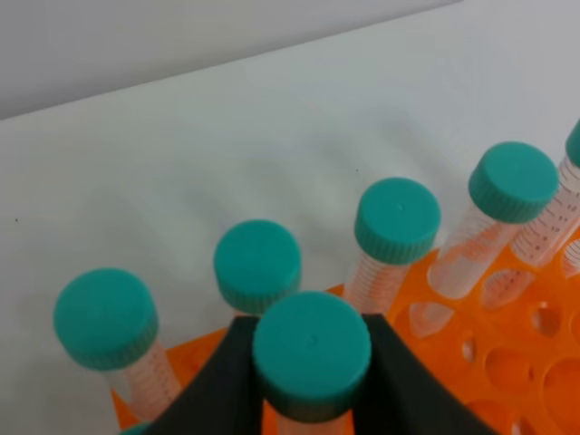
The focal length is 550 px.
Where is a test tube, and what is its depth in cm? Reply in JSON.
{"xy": [311, 354], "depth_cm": 9.0}
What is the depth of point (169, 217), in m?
0.289
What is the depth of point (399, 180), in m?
0.143
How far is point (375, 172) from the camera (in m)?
0.302
